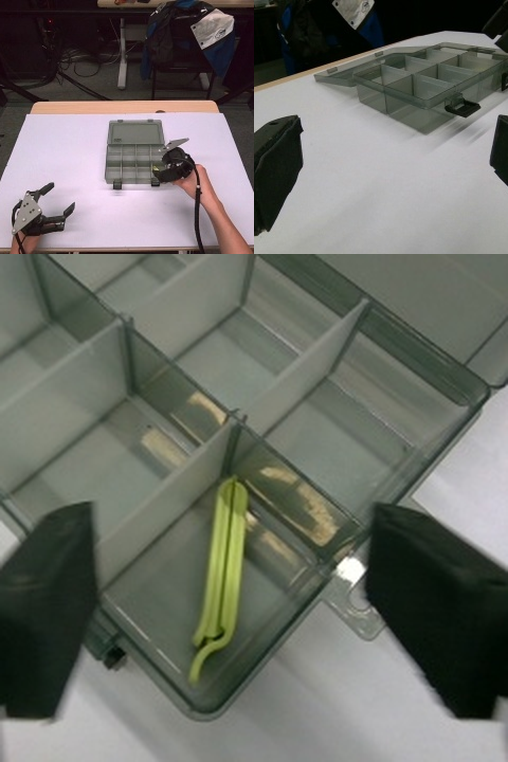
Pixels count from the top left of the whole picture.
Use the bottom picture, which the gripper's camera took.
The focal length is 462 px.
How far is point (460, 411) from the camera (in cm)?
18.3
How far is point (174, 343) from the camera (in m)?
0.176
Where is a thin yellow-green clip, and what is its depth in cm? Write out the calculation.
Location: (223, 572)
Opposite edges: (210, 657), (239, 481)
Size in the image = √((239 - 210)² + (657 - 481)²) = 178 px
Real size ≈ 6.1 cm
Distance = focal length × real size / size in the image = 462 × 6.1 / 178 = 15.8 cm
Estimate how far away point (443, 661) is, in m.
0.072
